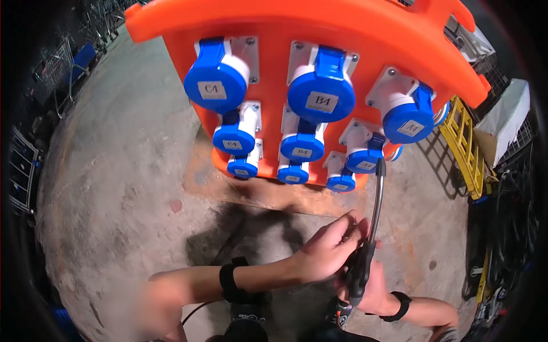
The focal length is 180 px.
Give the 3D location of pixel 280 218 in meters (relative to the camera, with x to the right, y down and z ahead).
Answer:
(0.014, 0.150, 0.606)

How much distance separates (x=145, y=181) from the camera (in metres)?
0.612

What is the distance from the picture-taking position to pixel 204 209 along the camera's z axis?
59.4cm

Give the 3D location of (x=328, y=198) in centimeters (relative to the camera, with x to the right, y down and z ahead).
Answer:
(15.6, 6.8, 50.6)

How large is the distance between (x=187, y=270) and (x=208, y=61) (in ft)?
0.878

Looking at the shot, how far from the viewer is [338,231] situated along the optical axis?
0.664ft

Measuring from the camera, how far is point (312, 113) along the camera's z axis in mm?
172

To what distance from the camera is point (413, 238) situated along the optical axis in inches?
23.20

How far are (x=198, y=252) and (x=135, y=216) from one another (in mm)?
336

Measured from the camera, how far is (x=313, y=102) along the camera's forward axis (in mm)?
155

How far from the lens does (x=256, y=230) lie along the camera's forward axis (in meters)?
0.590

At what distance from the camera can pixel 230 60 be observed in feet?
0.439

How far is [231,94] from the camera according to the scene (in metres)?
0.157

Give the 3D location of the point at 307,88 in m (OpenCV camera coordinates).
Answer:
(0.027, -0.076, 0.139)

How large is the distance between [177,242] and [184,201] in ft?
0.531
